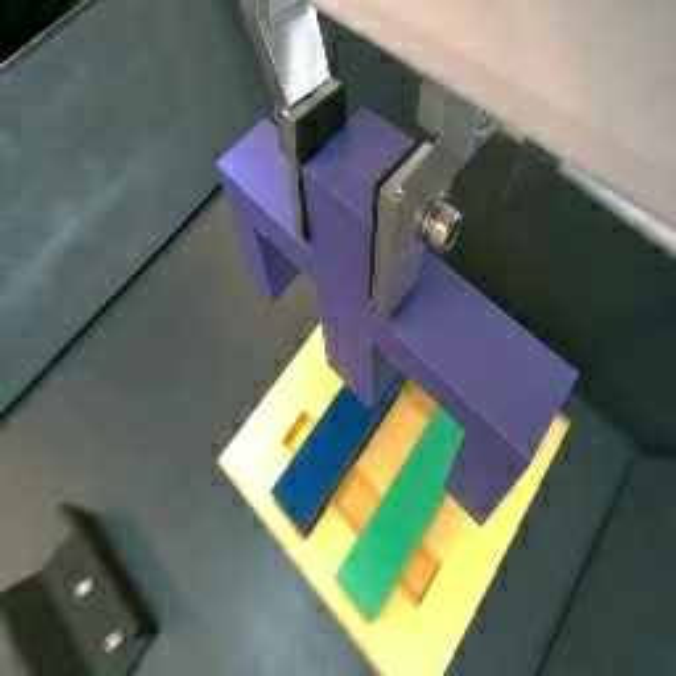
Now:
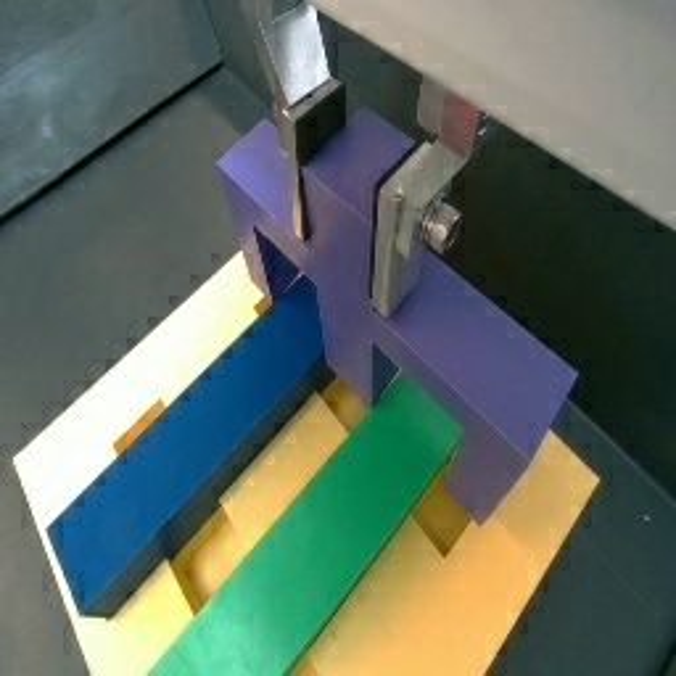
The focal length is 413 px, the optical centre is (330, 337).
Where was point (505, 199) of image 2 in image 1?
[507, 256]
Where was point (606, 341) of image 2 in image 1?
[570, 340]
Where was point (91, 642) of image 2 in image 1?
[297, 552]
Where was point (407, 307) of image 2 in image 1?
moved
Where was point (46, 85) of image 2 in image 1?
[151, 174]
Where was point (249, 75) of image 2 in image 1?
hidden
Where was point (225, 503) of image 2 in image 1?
[359, 465]
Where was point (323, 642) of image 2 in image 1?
[428, 531]
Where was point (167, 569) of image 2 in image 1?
[332, 507]
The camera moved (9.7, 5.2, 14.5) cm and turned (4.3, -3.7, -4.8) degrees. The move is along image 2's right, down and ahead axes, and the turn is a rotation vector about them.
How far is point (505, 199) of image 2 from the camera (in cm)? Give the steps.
Same point in image 1: (507, 256)
Lens distortion: small, but non-square pixels can throw off triangulation
Estimated depth ≈ 26.0 cm
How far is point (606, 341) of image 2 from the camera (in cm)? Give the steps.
Same point in image 1: (570, 340)
Lens distortion: small
Corrected for the turn = (570, 340) rotated by (-4.3, 3.7, 4.8) degrees = (606, 394)
Shift in y = 394 − 341 = 53 px
Pixels from centre = 394 − 337 = 57 px
Depth = (focal length × move down − pixels from centre × move ahead) ÷ shift = (413 × 5.2 − 57 × 14.5) ÷ 53 = (2147.6 − 826.5) ÷ 53 = 1321.1 ÷ 53 = 24.9 cm
